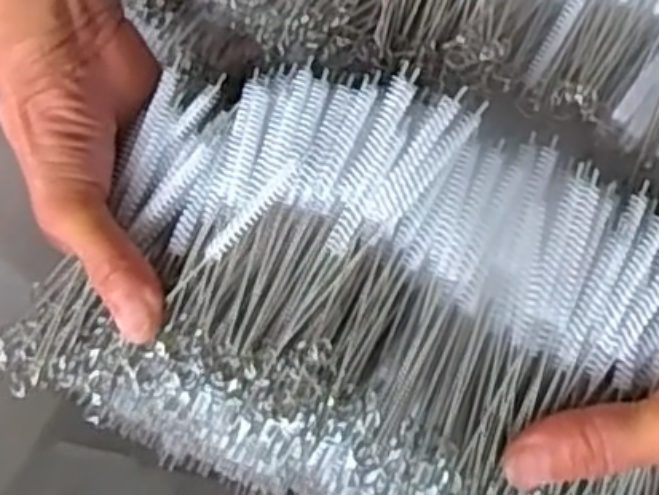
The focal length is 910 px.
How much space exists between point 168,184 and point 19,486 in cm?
27.2

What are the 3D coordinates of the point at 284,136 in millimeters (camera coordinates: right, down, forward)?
(-17, -46, 369)

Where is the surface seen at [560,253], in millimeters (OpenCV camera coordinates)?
(87, 2, 335)

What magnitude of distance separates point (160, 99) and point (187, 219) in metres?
0.053

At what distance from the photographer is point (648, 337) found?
0.336 metres

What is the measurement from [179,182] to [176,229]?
20 mm

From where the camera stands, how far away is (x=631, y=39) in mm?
392

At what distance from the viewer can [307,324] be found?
33.7 cm

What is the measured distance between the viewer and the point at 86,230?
1.208ft

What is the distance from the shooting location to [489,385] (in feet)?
1.099

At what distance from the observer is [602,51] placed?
1.277ft

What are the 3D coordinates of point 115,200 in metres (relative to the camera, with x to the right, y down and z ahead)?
(-0.089, -0.021, 0.395)

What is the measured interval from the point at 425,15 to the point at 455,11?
0.047 ft

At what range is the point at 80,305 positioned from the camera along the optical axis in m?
0.396

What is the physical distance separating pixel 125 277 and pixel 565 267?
171 mm

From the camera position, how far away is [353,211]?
34.5 cm

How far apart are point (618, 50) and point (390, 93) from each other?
112 mm

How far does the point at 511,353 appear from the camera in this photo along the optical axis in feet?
1.106
